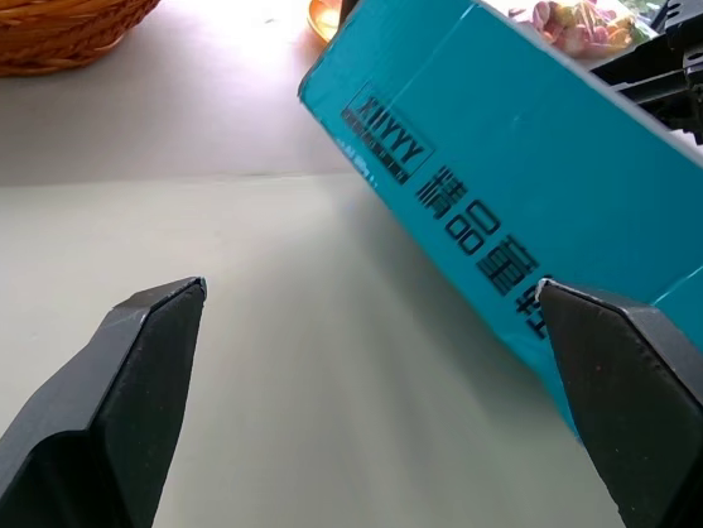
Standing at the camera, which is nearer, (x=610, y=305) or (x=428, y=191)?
(x=610, y=305)

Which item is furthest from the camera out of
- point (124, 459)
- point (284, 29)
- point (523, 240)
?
point (284, 29)

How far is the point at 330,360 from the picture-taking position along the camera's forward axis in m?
0.223

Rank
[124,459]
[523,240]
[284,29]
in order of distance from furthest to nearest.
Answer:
1. [284,29]
2. [523,240]
3. [124,459]

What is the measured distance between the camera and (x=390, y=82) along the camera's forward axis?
0.723ft

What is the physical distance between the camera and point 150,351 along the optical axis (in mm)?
72

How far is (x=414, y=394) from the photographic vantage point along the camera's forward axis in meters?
0.219

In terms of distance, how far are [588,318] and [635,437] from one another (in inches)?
0.83

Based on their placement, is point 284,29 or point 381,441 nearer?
point 381,441

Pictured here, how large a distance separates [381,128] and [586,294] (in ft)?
0.501

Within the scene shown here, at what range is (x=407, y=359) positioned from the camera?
0.758 feet

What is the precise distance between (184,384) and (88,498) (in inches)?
1.18

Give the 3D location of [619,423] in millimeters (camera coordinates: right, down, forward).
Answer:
(41, 25, 77)

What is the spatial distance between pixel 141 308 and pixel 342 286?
17.9cm

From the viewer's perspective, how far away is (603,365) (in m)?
0.082

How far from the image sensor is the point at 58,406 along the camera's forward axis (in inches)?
2.35

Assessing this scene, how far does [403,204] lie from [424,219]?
0.013 m

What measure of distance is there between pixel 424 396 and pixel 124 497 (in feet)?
0.561

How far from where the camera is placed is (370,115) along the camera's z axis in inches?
8.95

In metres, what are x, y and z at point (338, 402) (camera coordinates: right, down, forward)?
(-0.005, 0.059, 0.211)

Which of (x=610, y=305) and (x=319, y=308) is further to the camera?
(x=319, y=308)

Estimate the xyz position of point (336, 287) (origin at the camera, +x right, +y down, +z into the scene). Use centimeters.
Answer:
(-0.8, 1.2, 25.3)

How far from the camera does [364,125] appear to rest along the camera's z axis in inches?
9.04
